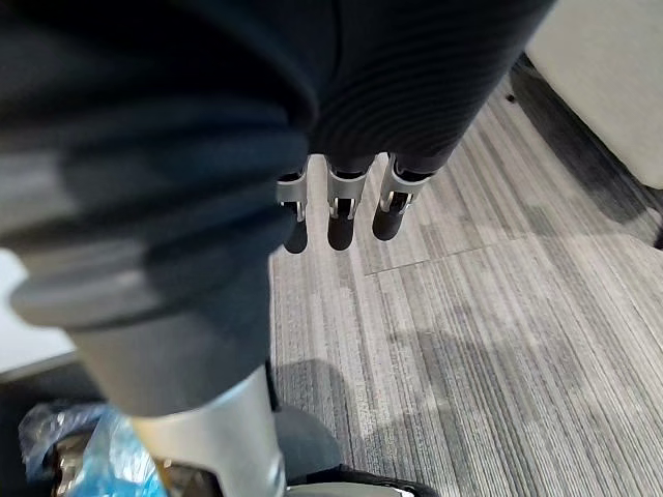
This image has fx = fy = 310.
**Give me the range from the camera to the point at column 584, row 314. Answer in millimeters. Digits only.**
473

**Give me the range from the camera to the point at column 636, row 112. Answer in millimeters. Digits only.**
397

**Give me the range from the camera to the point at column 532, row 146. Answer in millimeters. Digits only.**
634

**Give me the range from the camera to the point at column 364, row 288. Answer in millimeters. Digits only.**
604

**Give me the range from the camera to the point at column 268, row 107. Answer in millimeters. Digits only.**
48

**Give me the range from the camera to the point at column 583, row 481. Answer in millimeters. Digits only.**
389

